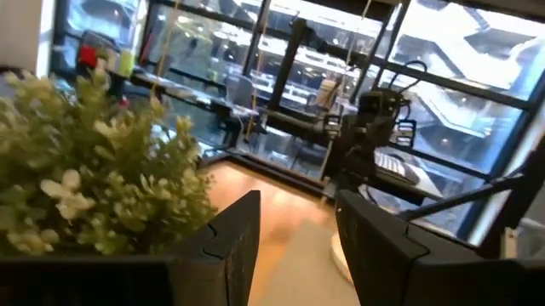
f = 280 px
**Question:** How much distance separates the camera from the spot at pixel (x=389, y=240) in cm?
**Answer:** ~6.6 centimetres

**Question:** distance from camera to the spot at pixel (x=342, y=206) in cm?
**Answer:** ~9.9 centimetres

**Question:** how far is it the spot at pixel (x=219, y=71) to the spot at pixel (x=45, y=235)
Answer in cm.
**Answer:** ~364.0 centimetres

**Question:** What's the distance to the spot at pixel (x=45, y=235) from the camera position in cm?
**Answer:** ~12.9 centimetres

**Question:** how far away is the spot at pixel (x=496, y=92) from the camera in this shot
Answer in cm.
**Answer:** ~317.0 centimetres

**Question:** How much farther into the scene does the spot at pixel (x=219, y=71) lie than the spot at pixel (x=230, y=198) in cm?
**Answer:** ~293.5 centimetres

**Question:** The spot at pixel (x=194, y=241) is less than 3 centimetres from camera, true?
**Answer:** No

